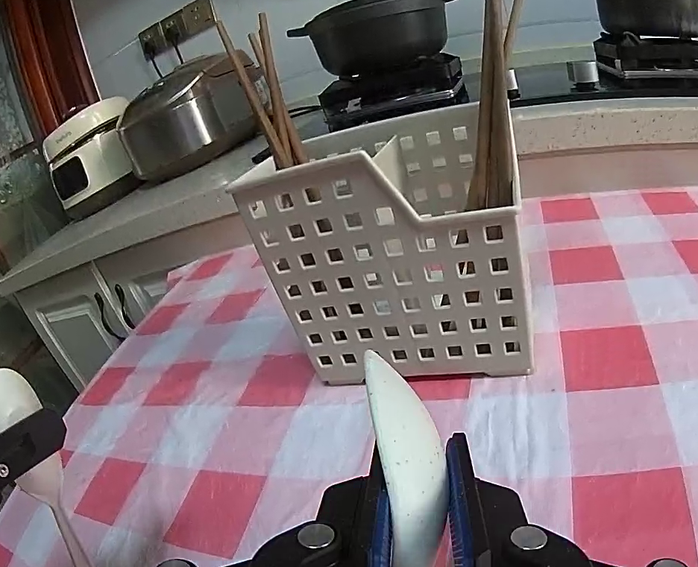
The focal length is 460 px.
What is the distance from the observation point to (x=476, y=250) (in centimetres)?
22.2

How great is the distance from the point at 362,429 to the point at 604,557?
15.6cm

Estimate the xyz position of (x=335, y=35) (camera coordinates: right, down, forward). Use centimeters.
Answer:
(-3.4, -39.5, 65.7)

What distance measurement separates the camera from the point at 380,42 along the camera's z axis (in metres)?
0.645

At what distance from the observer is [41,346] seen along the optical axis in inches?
44.83

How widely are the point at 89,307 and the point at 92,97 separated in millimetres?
795

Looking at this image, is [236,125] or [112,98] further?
[112,98]

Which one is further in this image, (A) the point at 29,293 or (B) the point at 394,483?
(A) the point at 29,293

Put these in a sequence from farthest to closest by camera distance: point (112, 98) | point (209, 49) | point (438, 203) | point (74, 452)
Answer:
point (209, 49)
point (112, 98)
point (74, 452)
point (438, 203)

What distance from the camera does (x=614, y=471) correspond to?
7.04 inches

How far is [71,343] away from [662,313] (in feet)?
3.590

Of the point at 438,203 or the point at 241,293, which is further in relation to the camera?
the point at 241,293

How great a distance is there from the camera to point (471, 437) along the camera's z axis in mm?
231

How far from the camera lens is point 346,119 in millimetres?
702

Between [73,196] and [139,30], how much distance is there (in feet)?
1.759

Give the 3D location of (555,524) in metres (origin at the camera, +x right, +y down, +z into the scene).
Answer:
(0.090, 0.106, 0.169)

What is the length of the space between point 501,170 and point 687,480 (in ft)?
0.616

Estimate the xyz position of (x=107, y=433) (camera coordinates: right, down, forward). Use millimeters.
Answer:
(-220, 124, 354)

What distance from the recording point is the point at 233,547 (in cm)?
21.5

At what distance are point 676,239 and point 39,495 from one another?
477 millimetres

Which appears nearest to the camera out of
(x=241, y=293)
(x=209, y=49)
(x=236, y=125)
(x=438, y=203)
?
(x=438, y=203)

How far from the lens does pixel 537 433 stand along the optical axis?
216 millimetres

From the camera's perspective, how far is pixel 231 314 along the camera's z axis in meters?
0.463
